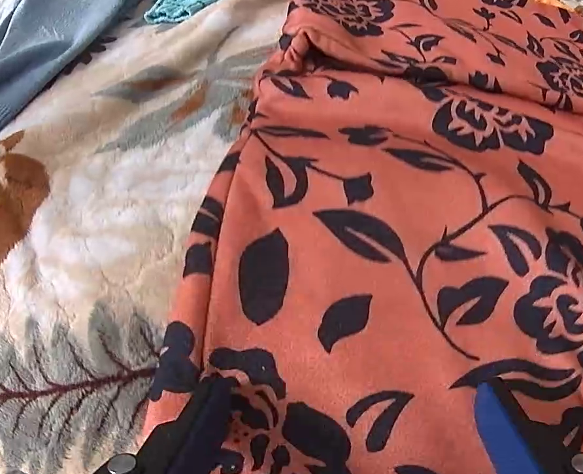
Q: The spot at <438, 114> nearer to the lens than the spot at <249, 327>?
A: No
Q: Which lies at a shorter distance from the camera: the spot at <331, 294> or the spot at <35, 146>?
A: The spot at <331, 294>
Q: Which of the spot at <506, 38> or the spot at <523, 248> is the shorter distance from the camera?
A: The spot at <523, 248>
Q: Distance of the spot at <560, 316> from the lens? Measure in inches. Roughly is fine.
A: 5 inches
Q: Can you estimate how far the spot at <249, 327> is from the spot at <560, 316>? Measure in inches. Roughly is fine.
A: 4 inches
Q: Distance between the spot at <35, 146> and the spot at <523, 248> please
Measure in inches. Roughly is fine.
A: 10 inches
